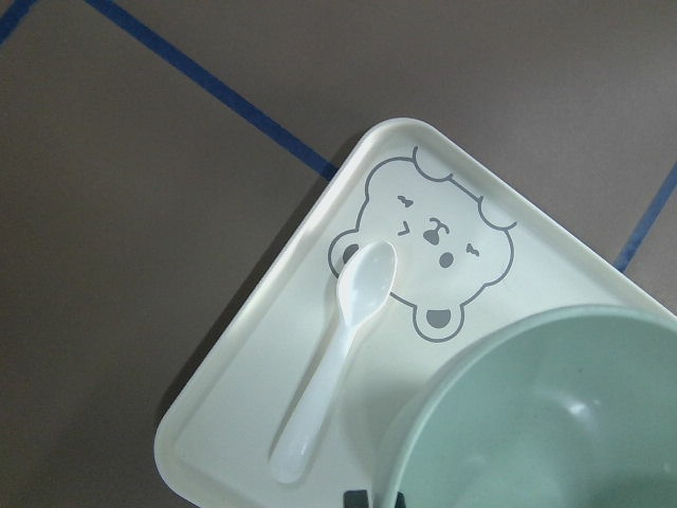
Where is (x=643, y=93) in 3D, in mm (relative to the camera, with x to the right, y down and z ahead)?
(213, -114, 343)

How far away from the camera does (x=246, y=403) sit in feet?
0.982

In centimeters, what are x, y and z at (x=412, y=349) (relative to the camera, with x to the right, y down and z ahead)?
(4.7, 6.0, 31.7)

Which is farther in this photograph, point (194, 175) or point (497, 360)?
point (194, 175)

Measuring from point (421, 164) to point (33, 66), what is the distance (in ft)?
0.774

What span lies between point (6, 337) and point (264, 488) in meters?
0.175

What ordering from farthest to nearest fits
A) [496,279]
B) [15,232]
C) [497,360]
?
[496,279] > [15,232] > [497,360]

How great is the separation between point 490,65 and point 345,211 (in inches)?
5.43

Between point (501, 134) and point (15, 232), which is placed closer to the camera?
point (15, 232)

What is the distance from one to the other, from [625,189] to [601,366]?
0.665 feet

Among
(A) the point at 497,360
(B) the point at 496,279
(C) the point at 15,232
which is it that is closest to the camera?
(A) the point at 497,360

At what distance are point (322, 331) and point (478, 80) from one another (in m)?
0.193

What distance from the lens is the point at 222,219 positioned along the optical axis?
298 mm

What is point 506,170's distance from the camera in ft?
1.074

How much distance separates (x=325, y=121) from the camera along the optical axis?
307 mm

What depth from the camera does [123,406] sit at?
291 mm

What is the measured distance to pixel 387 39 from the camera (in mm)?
313

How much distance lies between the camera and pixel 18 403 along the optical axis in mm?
282

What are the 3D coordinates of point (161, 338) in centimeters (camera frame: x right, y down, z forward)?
(-10.6, 4.8, 29.4)

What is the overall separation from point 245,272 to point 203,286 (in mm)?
26

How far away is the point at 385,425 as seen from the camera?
316mm

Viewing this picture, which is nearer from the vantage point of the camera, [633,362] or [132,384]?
[633,362]

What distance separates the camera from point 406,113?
316mm
